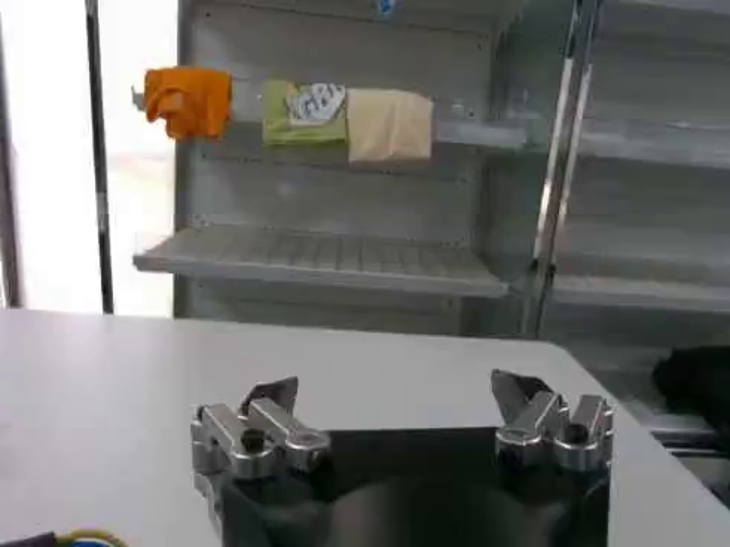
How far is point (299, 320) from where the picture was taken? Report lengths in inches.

About 62.7 in from the camera.

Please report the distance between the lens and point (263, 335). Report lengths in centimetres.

62.7 cm or so.

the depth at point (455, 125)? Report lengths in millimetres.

Estimated at 1129 mm.

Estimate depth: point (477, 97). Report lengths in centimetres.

Somewhere near 148.3 cm.

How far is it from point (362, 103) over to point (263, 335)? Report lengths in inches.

The distance is about 26.5 in.

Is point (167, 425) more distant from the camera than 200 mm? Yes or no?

Yes.

